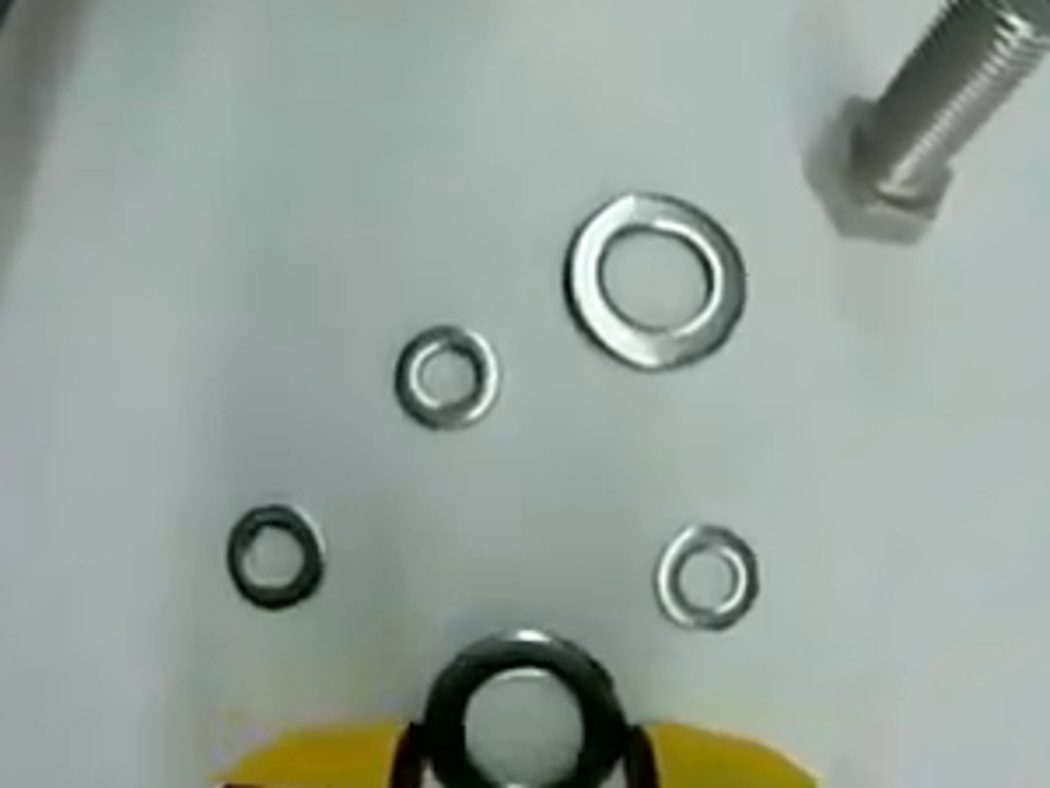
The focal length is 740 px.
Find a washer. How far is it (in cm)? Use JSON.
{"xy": [656, 351], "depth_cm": 13.9}
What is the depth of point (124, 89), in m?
0.159
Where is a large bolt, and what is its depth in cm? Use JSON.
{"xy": [880, 162], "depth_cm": 12.8}
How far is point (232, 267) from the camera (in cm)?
14.6
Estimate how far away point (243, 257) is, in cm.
14.7
